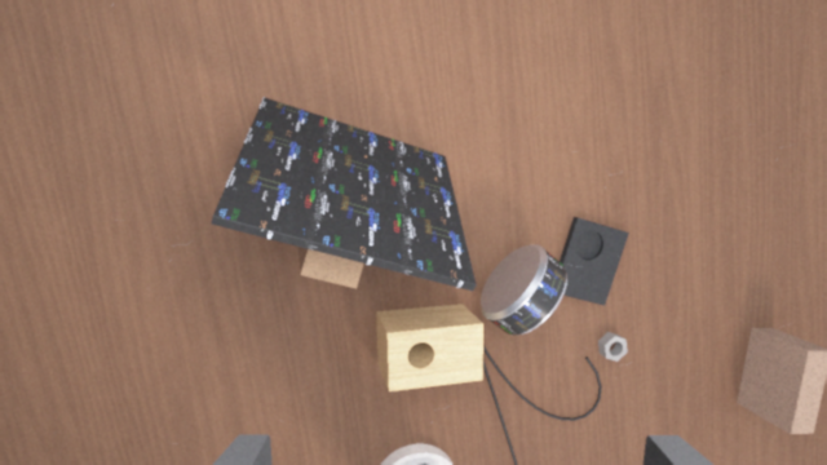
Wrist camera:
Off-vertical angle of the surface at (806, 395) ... 89°
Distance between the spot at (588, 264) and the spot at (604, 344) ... 9 centimeters
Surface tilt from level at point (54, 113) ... 0°
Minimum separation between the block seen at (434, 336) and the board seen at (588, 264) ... 10 centimeters
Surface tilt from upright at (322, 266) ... 90°
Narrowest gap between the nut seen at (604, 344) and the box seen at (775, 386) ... 17 centimeters
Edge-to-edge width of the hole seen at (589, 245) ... 3 centimeters
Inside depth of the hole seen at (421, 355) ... 4 centimeters
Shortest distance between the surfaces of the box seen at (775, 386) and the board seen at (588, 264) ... 20 centimeters
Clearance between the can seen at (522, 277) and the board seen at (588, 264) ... 3 centimeters
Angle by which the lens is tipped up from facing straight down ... 16°
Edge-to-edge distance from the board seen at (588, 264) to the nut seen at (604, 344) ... 4 centimeters
